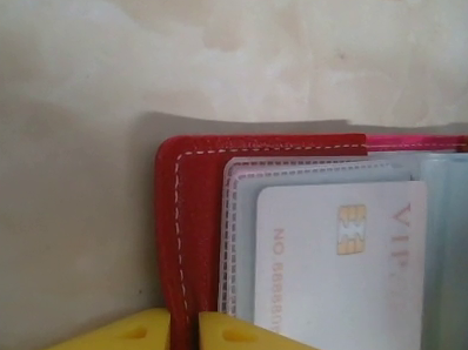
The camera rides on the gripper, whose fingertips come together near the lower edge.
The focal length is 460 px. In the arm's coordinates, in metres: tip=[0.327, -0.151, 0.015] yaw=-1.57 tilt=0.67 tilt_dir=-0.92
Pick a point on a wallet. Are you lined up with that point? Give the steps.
Wallet: at (191, 161)
Spot straight below the gripper: (185, 333)
Error right in the picture ≈ -0.002 m
Error up in the picture ≈ 0.035 m
Picture right, in the arm's axes = (cos(yaw), sin(yaw)) = (cos(-1.57), sin(-1.57)) = (0.001, -1.000)
Picture up, in the arm's axes = (-sin(yaw), cos(yaw)) = (1.000, 0.001)
Move = error right · picture right + error up · picture up = -0.002 · (0.001, -1.000) + 0.035 · (1.000, 0.001) = (0.035, 0.002) m
Target = tip + move = (0.327, -0.151) + (0.035, 0.002) = (0.362, -0.149) m
Distance to move = √(0.035² + 0.002²) = 0.035 m
Lined up (within 0.02 m)? 0.035 ≥ 0.02, so no
